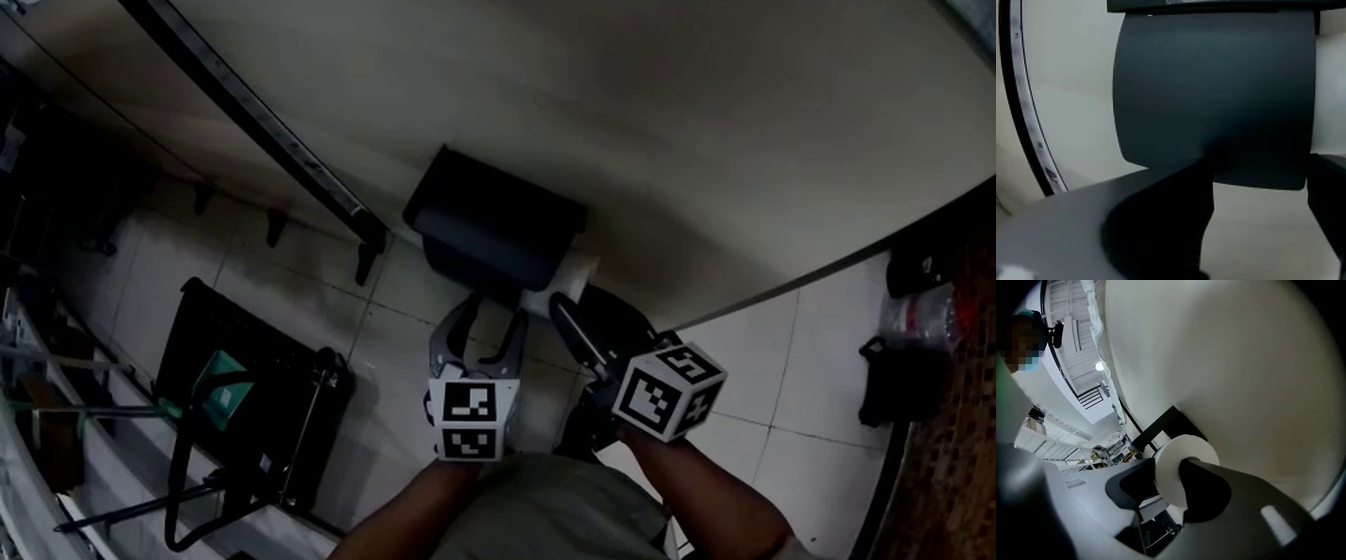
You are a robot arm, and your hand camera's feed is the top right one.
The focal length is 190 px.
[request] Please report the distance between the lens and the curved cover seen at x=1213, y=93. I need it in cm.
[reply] 9.8cm.
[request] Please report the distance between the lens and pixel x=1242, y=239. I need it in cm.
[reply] 39.1cm.
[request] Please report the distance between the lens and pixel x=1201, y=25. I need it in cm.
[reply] 9.3cm.
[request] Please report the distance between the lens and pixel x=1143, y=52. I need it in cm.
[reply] 11.5cm.
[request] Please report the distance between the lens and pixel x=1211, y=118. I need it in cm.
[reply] 10.4cm.
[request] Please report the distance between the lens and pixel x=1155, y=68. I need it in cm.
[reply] 11.3cm.
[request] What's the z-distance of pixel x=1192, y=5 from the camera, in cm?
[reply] The depth is 9.2cm.
